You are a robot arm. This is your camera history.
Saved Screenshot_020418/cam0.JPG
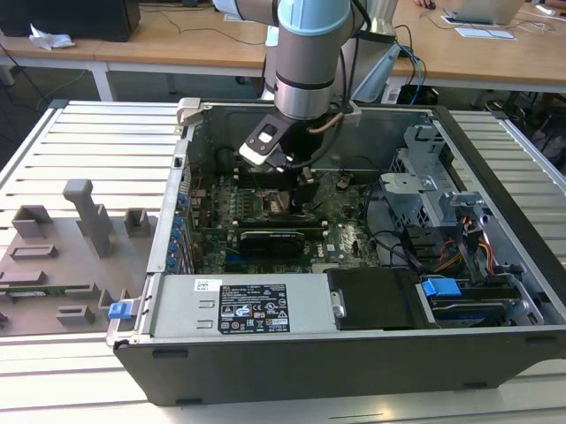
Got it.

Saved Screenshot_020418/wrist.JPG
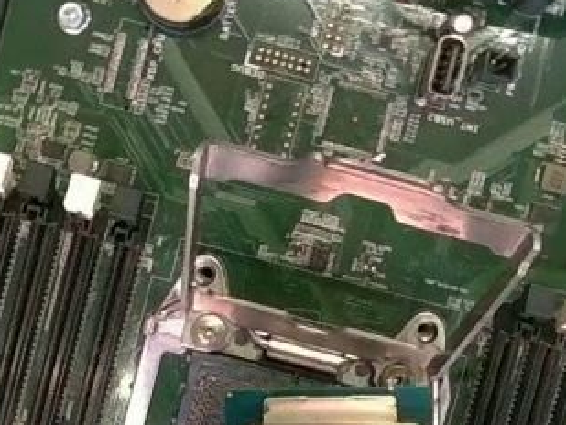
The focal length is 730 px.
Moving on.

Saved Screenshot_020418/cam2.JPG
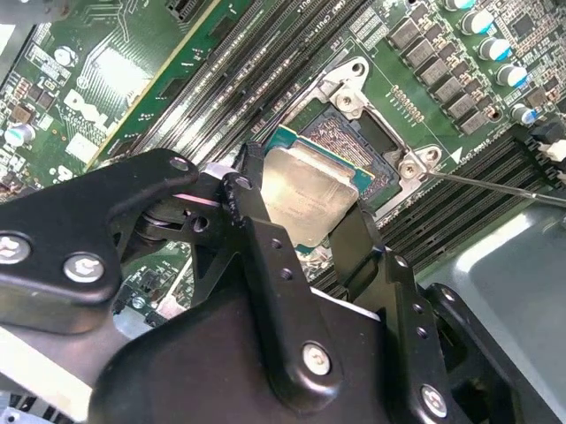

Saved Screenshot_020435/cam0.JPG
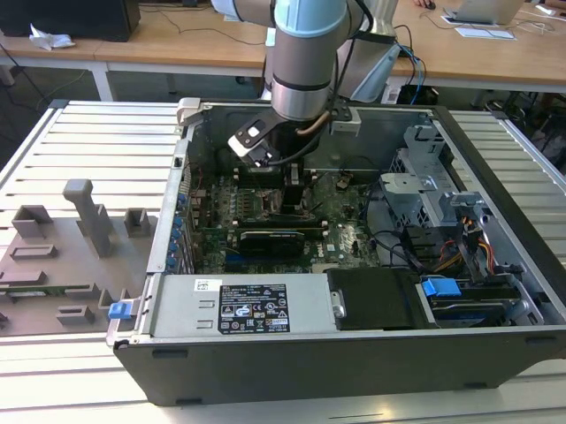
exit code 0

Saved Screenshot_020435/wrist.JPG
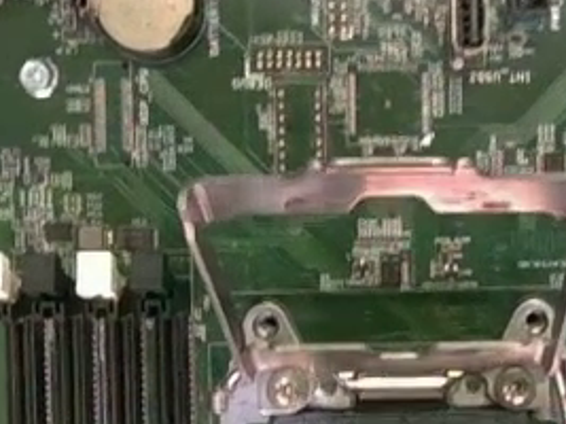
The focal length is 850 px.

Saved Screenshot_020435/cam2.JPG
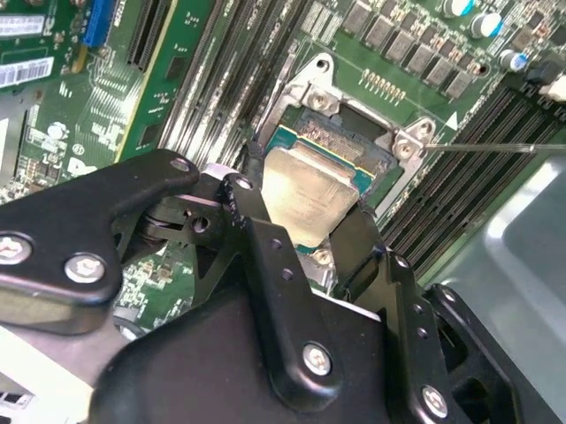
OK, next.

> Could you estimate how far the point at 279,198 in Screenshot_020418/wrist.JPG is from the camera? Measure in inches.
Approximately 7.0 in.
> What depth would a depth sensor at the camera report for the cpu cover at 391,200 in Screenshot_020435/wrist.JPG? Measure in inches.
The cpu cover at 391,200 in Screenshot_020435/wrist.JPG sits about 6.9 in away.
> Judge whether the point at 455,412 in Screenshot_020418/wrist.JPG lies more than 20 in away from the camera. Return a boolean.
False
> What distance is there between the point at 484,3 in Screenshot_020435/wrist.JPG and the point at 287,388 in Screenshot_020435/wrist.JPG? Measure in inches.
Just about 3.4 in.
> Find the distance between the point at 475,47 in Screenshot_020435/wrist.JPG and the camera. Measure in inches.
About 6.3 in.
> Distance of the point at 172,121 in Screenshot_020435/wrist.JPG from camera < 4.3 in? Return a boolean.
False
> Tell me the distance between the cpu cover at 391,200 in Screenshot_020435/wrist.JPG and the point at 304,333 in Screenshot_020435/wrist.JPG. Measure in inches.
My estimate is 1.3 in.
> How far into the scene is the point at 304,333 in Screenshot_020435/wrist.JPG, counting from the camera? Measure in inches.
The point at 304,333 in Screenshot_020435/wrist.JPG sits about 7.0 in away.
